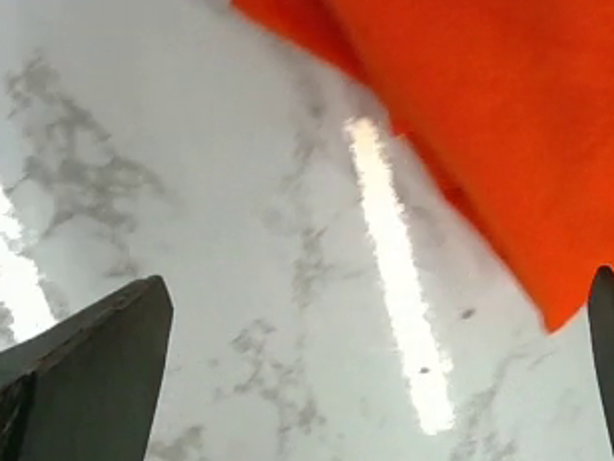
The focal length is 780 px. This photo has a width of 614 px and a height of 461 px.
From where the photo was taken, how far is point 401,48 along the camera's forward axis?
0.191m

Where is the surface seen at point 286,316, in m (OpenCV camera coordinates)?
(-0.006, 0.026, 0.238)

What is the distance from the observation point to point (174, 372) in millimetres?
235

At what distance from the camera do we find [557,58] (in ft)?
0.657

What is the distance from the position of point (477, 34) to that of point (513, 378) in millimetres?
123

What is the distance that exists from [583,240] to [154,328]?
128mm

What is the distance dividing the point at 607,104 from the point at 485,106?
36 mm

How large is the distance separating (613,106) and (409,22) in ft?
0.205

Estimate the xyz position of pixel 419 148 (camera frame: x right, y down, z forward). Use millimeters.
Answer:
(34, -24, 230)

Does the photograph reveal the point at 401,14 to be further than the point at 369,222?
No

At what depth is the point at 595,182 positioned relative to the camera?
210 mm

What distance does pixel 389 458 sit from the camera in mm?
259

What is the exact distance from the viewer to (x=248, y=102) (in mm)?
219

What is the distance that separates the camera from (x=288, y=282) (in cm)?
23.6

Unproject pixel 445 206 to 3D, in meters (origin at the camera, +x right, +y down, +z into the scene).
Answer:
(0.043, -0.007, 0.240)

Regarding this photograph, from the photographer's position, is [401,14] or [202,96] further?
[202,96]

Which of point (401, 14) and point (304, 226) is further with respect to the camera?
point (304, 226)

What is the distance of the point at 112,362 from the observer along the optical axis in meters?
0.122

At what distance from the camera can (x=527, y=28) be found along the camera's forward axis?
0.197 m

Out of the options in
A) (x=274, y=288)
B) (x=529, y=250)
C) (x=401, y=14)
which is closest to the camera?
(x=401, y=14)

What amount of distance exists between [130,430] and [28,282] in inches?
3.99

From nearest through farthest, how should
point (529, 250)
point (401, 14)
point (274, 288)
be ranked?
point (401, 14), point (529, 250), point (274, 288)
